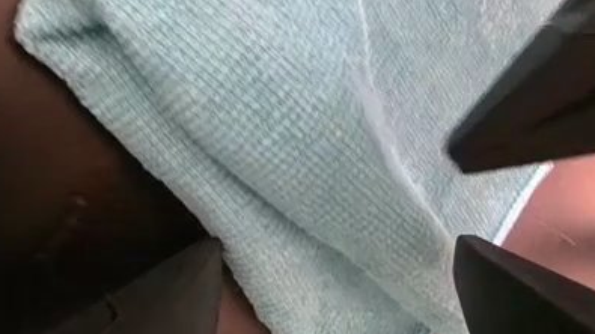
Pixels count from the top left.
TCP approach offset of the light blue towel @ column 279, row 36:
8 millimetres
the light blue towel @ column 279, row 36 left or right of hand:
Left
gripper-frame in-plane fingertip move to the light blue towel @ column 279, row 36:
14 millimetres left and 48 millimetres up
